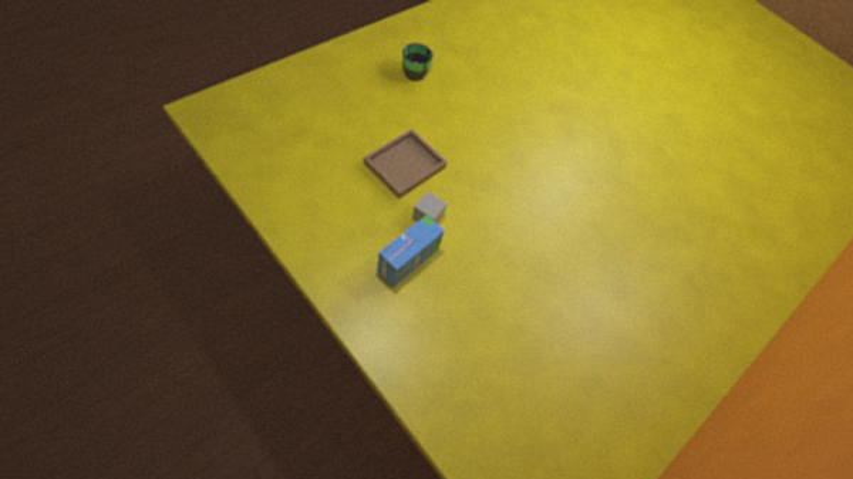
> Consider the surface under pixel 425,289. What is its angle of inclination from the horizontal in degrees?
0
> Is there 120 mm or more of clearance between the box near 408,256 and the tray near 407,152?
no
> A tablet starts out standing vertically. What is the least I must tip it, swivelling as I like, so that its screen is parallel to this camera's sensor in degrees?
59
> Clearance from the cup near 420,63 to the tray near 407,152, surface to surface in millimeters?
145
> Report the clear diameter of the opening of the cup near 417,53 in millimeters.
57
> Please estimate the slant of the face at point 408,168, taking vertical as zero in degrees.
90
